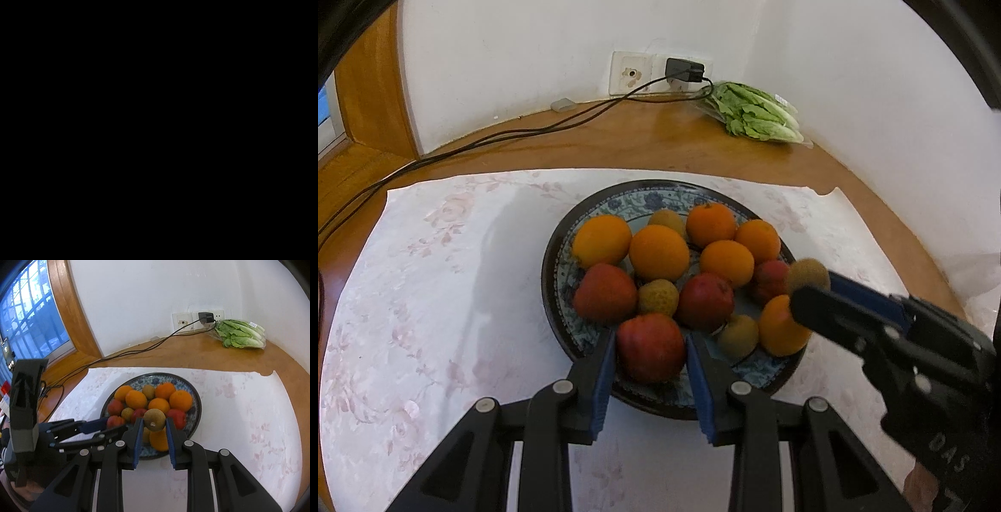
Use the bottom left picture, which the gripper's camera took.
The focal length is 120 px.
The estimated distance from the plate at (x=197, y=413) to the small brown kiwi at (x=154, y=420) is 0.081 metres.
Seen from the camera, the plate at (x=197, y=413) lies at a depth of 0.166 metres.
Comparing the small brown kiwi at (x=154, y=420) with the spot at pixel (x=132, y=333), the nearer to the camera is the small brown kiwi at (x=154, y=420).
As far as I can tell, the spot at pixel (x=174, y=407) is 0.170 metres from the camera.
